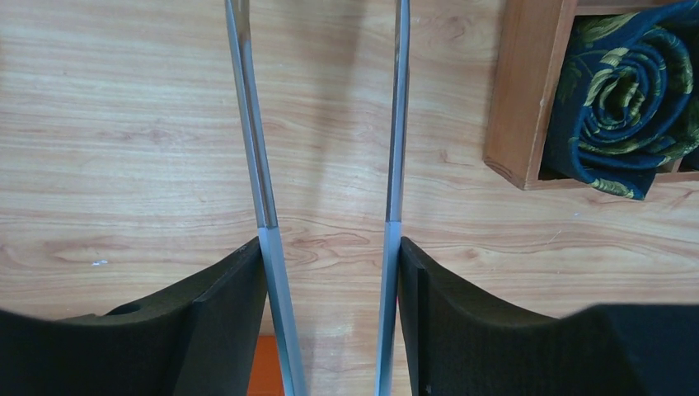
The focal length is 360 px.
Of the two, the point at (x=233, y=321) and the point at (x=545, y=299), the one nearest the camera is the point at (x=233, y=321).
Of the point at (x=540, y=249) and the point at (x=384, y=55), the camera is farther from the point at (x=540, y=249).
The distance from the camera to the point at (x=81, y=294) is 9.5 inches.
